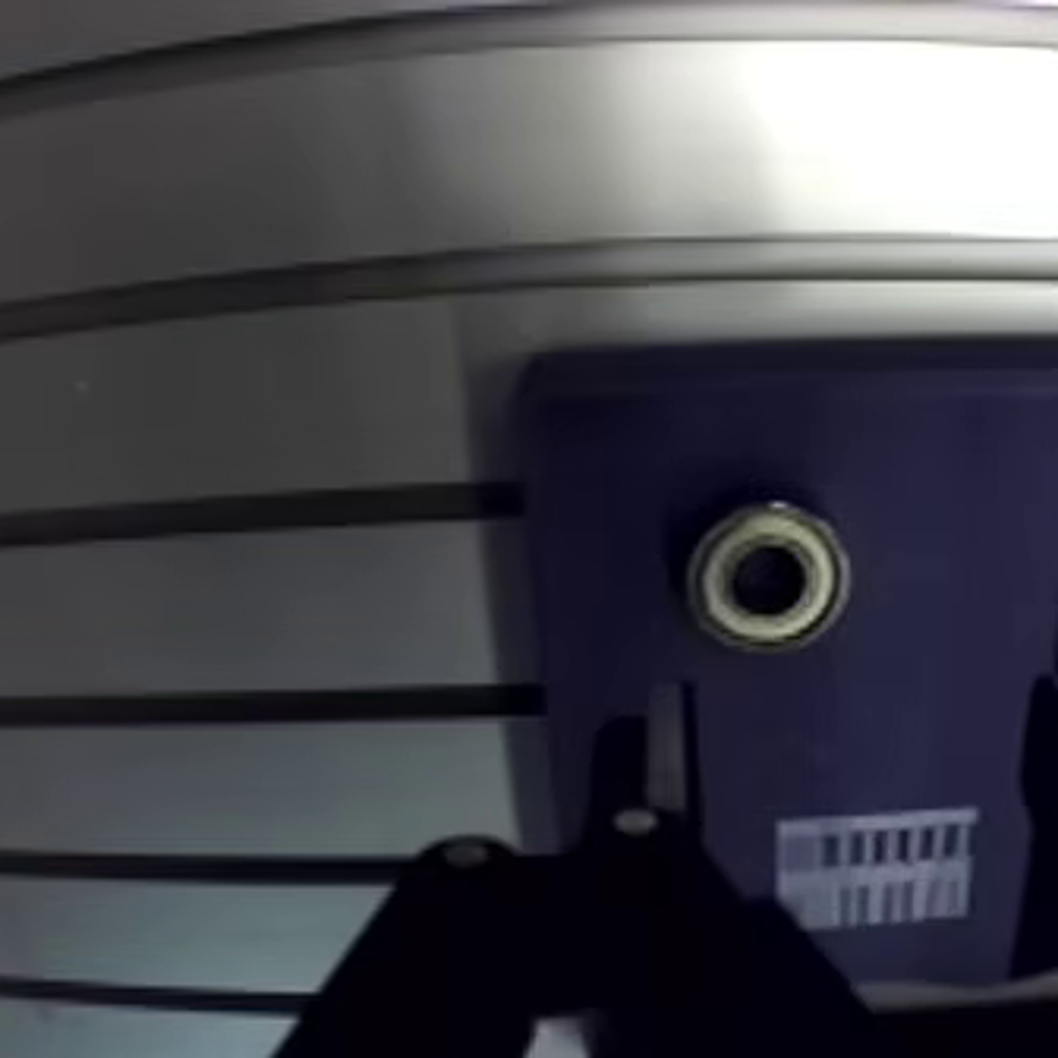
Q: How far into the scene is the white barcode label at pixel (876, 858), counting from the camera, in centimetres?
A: The white barcode label at pixel (876, 858) sits about 29.5 centimetres away.
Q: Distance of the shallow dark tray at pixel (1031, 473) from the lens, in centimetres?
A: Approximately 25.2 centimetres.
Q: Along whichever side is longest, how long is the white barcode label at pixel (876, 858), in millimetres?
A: It measures roughly 51 millimetres.
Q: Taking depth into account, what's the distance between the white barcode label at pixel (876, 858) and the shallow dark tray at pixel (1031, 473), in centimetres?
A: About 10.4 centimetres.
